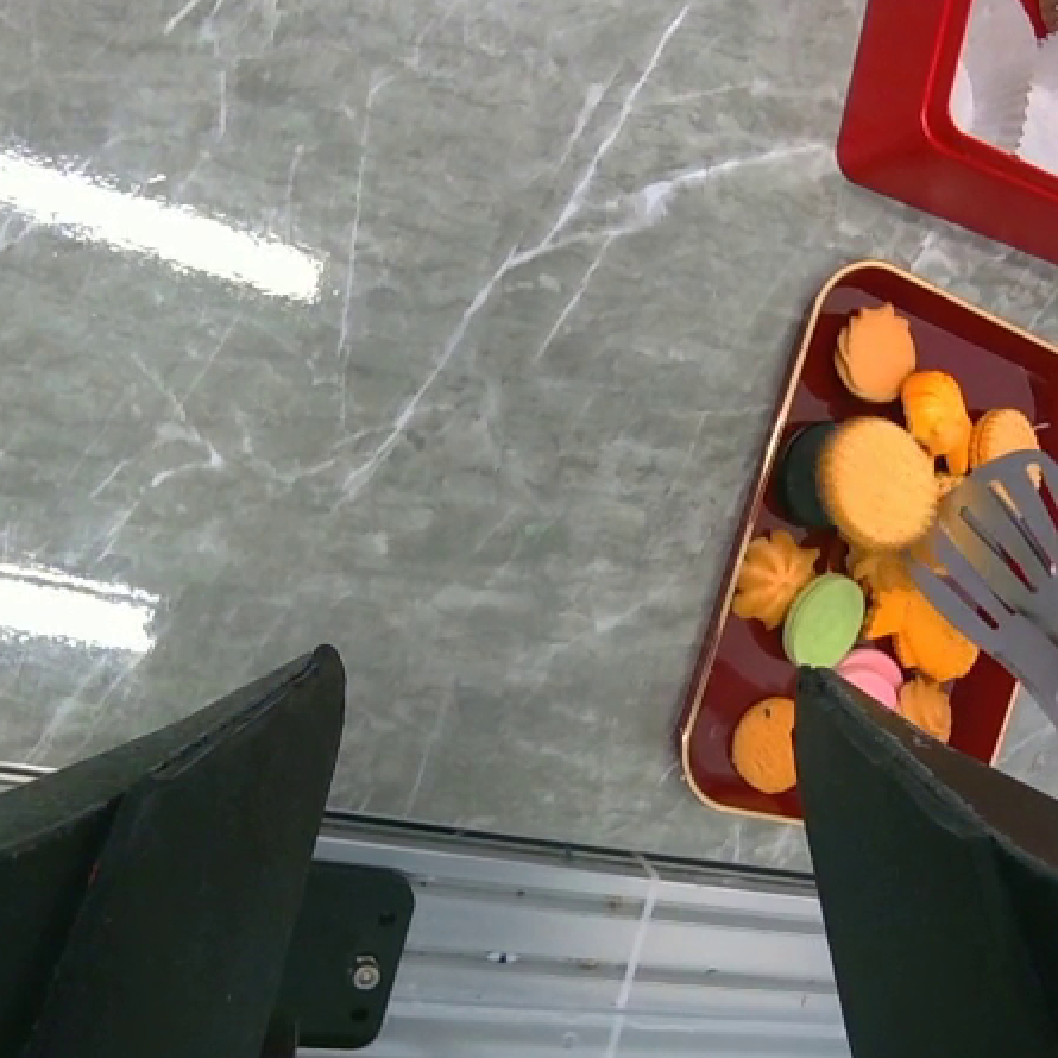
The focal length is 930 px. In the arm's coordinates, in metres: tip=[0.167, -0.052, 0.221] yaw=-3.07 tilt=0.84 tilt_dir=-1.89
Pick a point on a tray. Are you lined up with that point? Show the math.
Tray: at (999, 362)
Going straight down, the gripper lands at: (372, 550)
Offset right in the image ~ 0.286 m
Offset up in the image ~ 0.080 m
Image right, in the arm's axes = (cos(yaw), sin(yaw)) = (cos(-3.07), sin(-3.07)) = (-0.997, -0.072)
Image up, in the arm's axes = (-sin(yaw), cos(yaw)) = (0.072, -0.997)
Move = offset right * image right + offset up * image up = 0.286 * (-0.997, -0.072) + 0.080 * (0.072, -0.997) = (-0.279, -0.100) m
Target = tip + move = (0.167, -0.052) + (-0.279, -0.100) = (-0.112, -0.152) m
Length of the move = sqrt((-0.279)**2 + (-0.100)**2) = 0.296 m
Lined up (within 0.02 m)? 0.296 >= 0.02, so no
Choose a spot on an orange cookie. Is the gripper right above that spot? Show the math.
Orange cookie: at (761, 735)
Going straight down, the gripper lands at: (372, 550)
Offset right in the image ~ 0.163 m
Offset up in the image ~ -0.086 m
Image right, in the arm's axes = (cos(yaw), sin(yaw)) = (cos(-3.07), sin(-3.07)) = (-0.997, -0.072)
Image up, in the arm's axes = (-sin(yaw), cos(yaw)) = (0.072, -0.997)
Move = offset right * image right + offset up * image up = 0.163 * (-0.997, -0.072) + (-0.086) * (0.072, -0.997) = (-0.169, 0.074) m
Target = tip + move = (0.167, -0.052) + (-0.169, 0.074) = (-0.002, 0.022) m
Length of the move = sqrt((-0.169)**2 + 0.074**2) = 0.184 m
Lined up (within 0.02 m)? 0.184 >= 0.02, so no
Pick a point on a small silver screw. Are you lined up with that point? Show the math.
Small silver screw: at (364, 968)
Going straight down, the gripper lands at: (372, 550)
Offset right in the image ~ -0.008 m
Offset up in the image ~ -0.164 m
Image right, in the arm's axes = (cos(yaw), sin(yaw)) = (cos(-3.07), sin(-3.07)) = (-0.997, -0.072)
Image up, in the arm's axes = (-sin(yaw), cos(yaw)) = (0.072, -0.997)
Move = offset right * image right + offset up * image up = -0.008 * (-0.997, -0.072) + (-0.164) * (0.072, -0.997) = (-0.004, 0.164) m
Target = tip + move = (0.167, -0.052) + (-0.004, 0.164) = (0.163, 0.112) m
Length of the move = sqrt((-0.004)**2 + 0.164**2) = 0.164 m
Lined up (within 0.02 m)? 0.164 >= 0.02, so no
